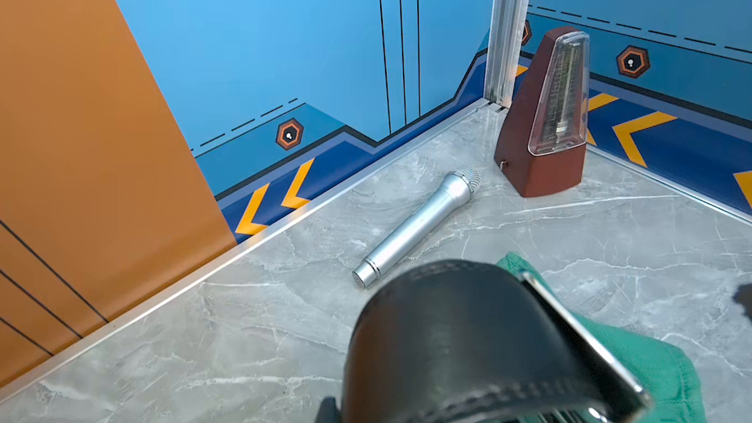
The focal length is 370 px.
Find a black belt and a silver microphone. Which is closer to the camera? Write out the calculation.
Black belt: at (456, 341), depth ≈ 7.6 cm
Silver microphone: at (418, 226), depth ≈ 49.9 cm
Comparison: 7.6 < 49.9
Closer to the camera: black belt
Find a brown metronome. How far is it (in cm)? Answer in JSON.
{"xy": [547, 114], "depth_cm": 48.8}
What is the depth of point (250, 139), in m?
0.517
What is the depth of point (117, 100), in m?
0.400
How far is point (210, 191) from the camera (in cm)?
51.8
